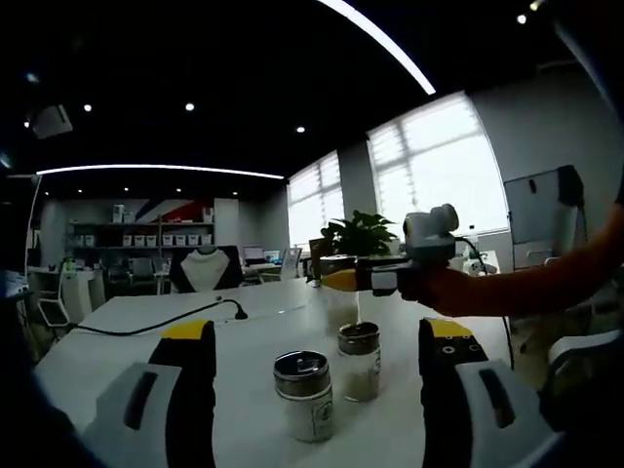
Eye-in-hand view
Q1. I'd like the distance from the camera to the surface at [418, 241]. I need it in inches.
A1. 9.1 in

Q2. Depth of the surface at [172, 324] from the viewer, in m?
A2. 0.409 m

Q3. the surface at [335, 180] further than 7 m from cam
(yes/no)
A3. no

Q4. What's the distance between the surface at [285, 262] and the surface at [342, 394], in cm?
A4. 239.2 cm

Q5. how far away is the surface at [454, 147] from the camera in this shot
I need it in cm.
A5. 188.8 cm

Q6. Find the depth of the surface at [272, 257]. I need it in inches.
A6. 144.8 in

